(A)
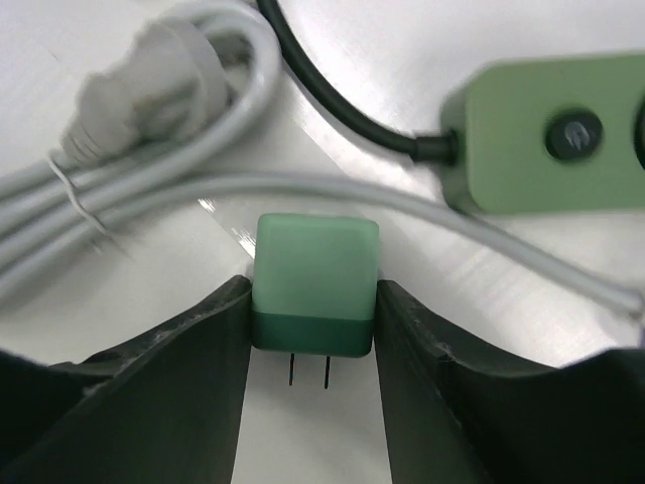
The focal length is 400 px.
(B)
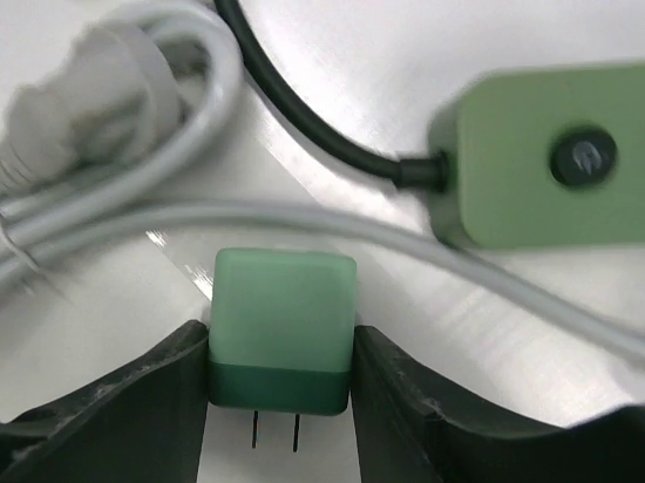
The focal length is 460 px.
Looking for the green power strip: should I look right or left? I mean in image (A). right
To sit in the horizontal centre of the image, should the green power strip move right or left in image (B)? left
